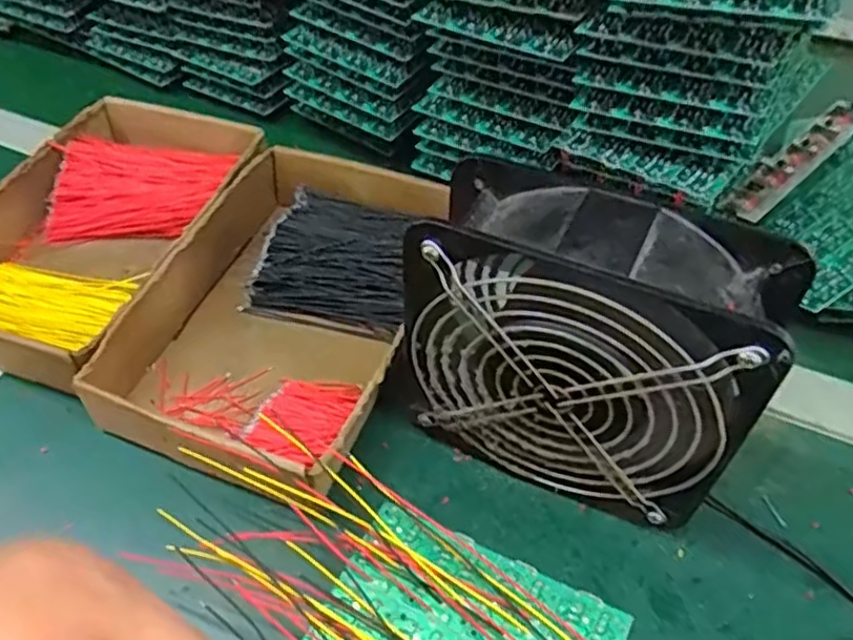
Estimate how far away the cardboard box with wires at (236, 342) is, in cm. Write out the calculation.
Opposite edges: (329, 155), (198, 470)
Actual span ≈ 21.0 cm
Apparent span = √((329 − 198)² + (470 − 155)²) = 341 px
Focal length ≈ 710 px
Distance = focal length × actual span / apparent span = 710 × 21.0 / 341 = 43.7 cm
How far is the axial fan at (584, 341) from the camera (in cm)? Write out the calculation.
Opposite edges: (402, 255), (794, 362)
Actual span ≈ 19.0 cm
Apparent span = √((794 − 402)² + (362 − 255)²) = 406 px
Distance = focal length × actual span / apparent span = 710 × 19.0 / 406 = 33.2 cm
